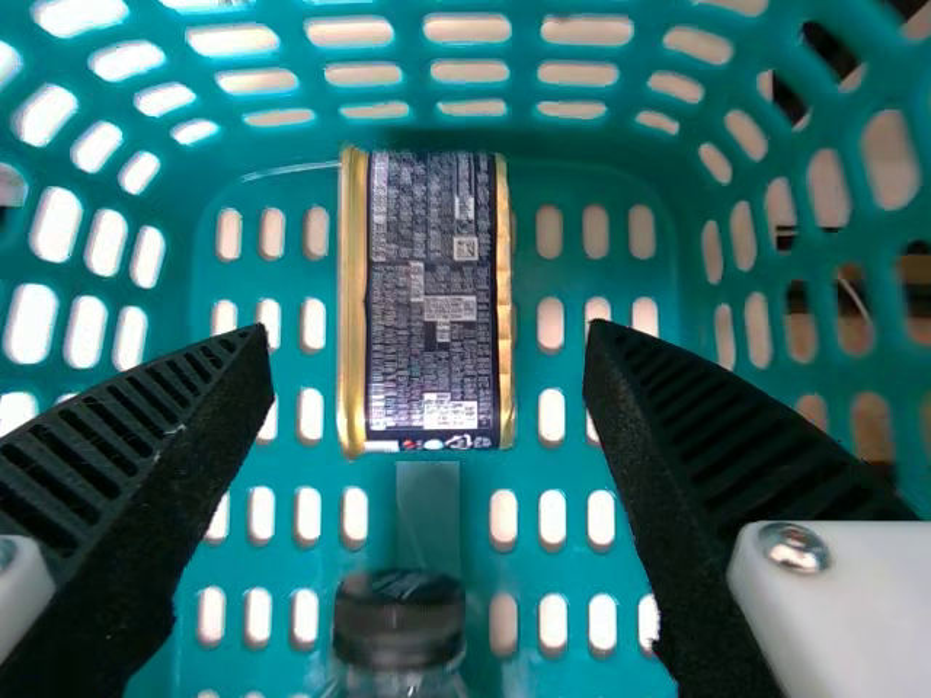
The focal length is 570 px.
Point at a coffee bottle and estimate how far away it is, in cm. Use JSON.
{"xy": [400, 621], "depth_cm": 16.1}
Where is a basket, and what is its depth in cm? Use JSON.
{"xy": [581, 486], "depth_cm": 21.3}
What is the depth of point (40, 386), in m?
0.162
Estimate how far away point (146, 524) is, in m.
0.084
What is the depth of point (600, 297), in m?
0.220
